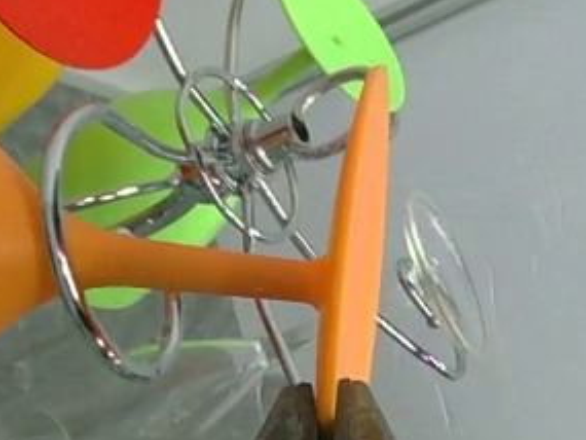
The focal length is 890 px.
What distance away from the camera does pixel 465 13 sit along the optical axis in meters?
0.85

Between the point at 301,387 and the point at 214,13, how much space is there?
2.234 ft

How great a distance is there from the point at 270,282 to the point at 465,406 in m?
0.69

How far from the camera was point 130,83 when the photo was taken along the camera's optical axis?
2.799 ft

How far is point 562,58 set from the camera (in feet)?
2.64

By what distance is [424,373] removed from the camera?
2.734ft

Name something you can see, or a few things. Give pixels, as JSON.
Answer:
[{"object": "wire scroll", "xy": [54, 186]}]

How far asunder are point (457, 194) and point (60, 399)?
410mm

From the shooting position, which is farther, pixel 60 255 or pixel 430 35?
pixel 430 35

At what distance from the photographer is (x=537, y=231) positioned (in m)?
0.80

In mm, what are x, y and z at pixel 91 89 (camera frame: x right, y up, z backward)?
(-175, 113, -804)

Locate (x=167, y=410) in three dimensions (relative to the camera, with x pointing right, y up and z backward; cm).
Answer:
(-10.2, -15.7, -72.9)

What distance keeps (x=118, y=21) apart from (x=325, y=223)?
2.269 feet

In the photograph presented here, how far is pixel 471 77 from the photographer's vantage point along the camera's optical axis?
843 millimetres

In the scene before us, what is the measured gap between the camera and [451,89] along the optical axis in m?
0.85

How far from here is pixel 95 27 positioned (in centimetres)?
19.5
